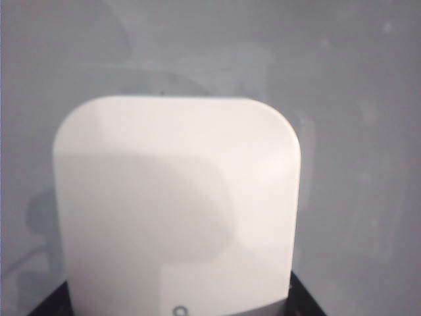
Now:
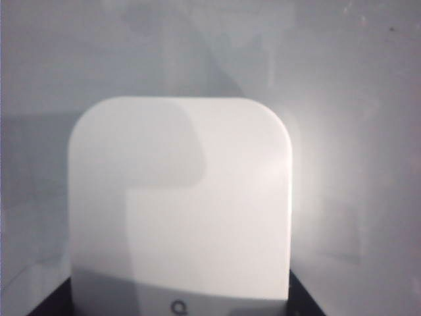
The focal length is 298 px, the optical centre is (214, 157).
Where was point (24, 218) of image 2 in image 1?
out of view
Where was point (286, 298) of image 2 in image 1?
moved
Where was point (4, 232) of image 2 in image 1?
out of view
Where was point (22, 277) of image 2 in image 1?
out of view
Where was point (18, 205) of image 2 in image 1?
out of view
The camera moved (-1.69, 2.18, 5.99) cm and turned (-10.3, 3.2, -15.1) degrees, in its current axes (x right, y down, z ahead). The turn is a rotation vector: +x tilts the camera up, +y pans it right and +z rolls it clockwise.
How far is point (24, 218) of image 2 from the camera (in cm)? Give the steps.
Same point in image 1: out of view, so can't triangulate
Depth ≈ 16.9 cm
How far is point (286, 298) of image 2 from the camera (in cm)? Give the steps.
Same point in image 1: it moved, so can't triangulate
Depth ≈ 8.1 cm
